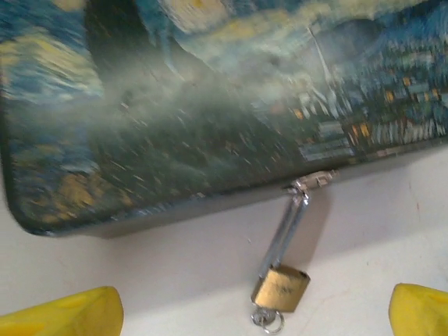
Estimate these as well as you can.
### How far is the brass padlock at (281, 287) from the end of the gripper fingers?
Around 0.10 m.

### Hey, is the hand aimed at the painted box at (234, 101) to within about 0.038 m? Yes or no?
No.

### Check the wrist cam and decide if the hand goes up or down to aim at the key at (269, 319).
Down.

